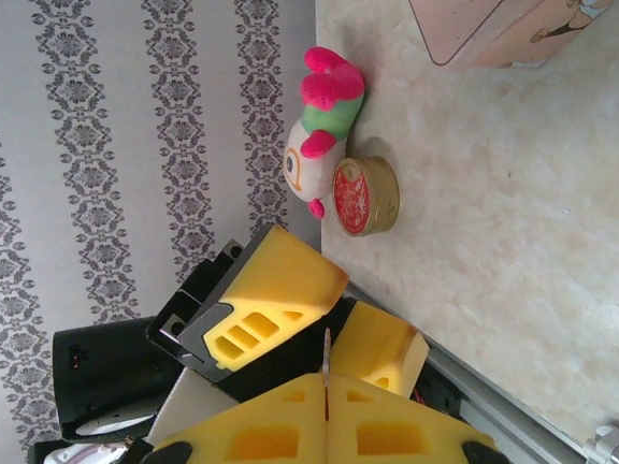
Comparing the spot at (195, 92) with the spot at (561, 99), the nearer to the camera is the spot at (561, 99).
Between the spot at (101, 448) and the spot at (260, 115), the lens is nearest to the spot at (101, 448).
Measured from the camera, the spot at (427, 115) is 42.6 centimetres away.
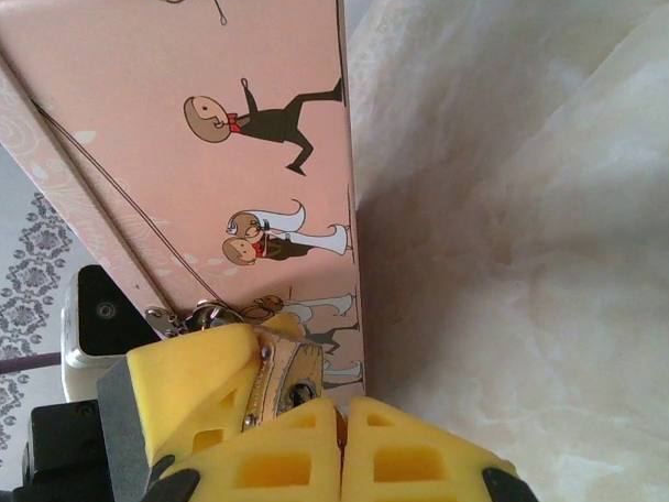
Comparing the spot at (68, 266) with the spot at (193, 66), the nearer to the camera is the spot at (193, 66).
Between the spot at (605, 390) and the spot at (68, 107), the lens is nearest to the spot at (68, 107).
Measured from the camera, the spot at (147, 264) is 12.5 centimetres away.
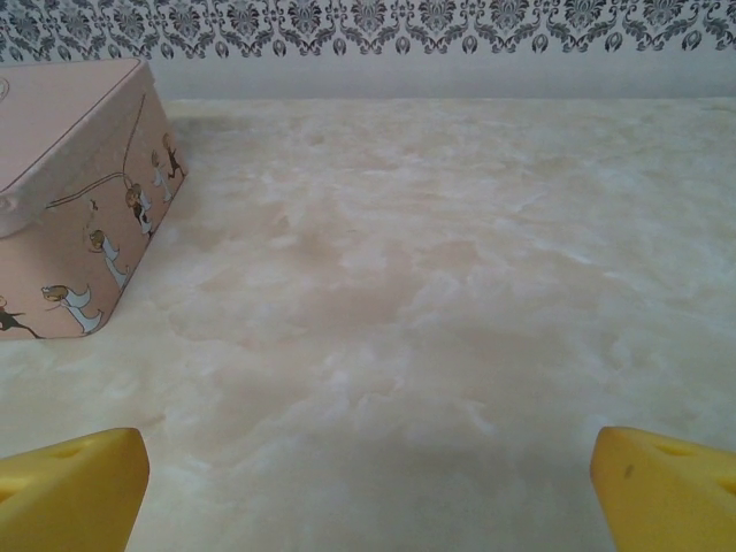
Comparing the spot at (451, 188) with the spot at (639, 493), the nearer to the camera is the spot at (639, 493).
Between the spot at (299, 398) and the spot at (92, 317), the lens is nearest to the spot at (299, 398).
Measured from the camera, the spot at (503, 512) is 16.6 centimetres away.
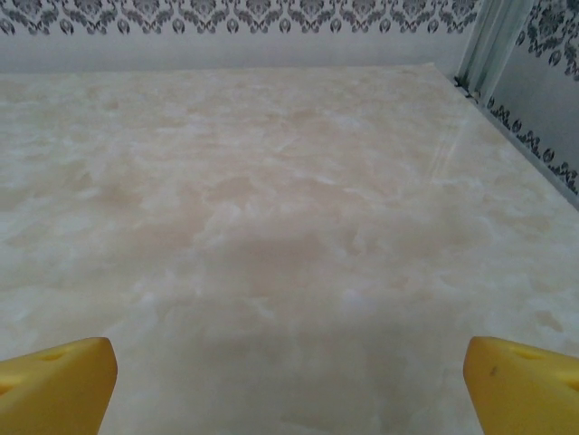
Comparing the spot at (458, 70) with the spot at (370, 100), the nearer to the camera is the spot at (370, 100).
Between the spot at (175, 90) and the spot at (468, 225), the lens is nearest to the spot at (468, 225).
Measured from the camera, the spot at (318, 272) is 21.5 centimetres away.
